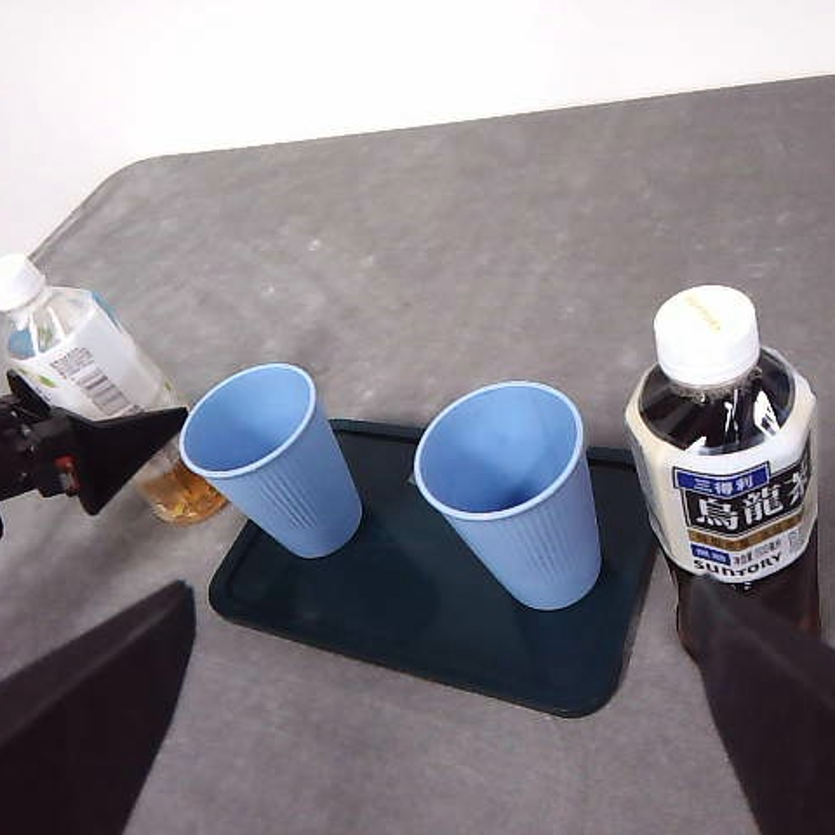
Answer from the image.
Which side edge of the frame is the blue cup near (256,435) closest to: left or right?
Left
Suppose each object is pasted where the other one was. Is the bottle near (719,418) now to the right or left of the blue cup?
Left
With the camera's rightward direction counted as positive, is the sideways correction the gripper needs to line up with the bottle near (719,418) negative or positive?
Positive
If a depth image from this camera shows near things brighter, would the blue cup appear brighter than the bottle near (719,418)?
No
